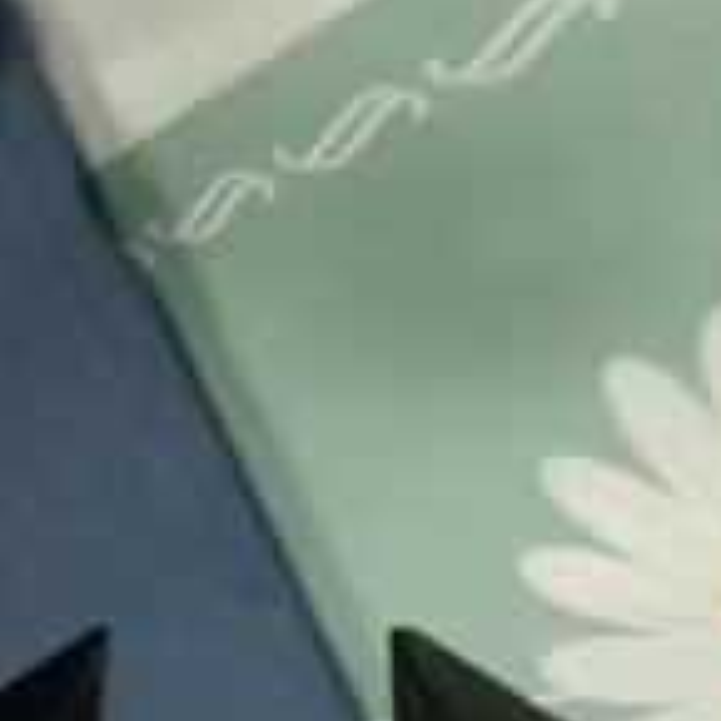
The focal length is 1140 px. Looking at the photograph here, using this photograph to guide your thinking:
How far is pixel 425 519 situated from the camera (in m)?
0.238

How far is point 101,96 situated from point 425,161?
0.244 ft

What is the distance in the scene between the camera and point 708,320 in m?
0.203

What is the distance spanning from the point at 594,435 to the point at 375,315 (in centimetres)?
4.8

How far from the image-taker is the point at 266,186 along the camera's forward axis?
9.16 inches

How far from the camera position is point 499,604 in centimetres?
23.5

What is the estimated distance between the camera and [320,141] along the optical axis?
0.225m

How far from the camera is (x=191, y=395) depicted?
0.257 meters

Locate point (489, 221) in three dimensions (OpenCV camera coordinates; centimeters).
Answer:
(2.3, -2.5, 21.5)

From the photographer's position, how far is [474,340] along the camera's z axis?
0.730 ft

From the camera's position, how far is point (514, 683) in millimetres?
240

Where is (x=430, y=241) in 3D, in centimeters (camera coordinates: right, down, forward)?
(1.3, -2.3, 22.1)

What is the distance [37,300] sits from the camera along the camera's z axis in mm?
269

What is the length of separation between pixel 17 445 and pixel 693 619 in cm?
16.8

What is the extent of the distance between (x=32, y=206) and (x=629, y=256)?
0.135 metres

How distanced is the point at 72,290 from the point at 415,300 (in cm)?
8.7

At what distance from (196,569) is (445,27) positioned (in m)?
0.137

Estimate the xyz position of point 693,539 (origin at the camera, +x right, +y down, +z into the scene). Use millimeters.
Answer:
(60, 33, 213)
